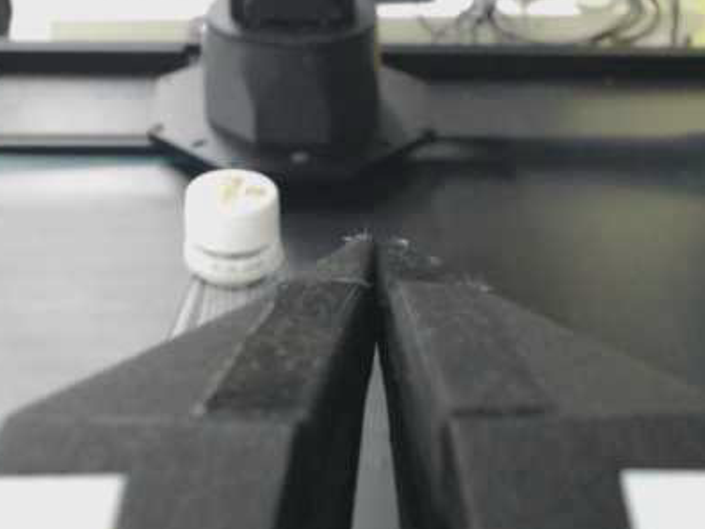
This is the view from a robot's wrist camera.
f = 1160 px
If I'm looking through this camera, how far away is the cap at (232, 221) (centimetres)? 31.8 centimetres
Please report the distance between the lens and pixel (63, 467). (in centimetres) 8.1 centimetres
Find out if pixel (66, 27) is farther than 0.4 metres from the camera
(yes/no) yes
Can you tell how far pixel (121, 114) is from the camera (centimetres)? 73.7 centimetres
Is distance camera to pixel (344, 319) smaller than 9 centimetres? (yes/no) no
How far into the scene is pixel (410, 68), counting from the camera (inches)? 31.7 inches
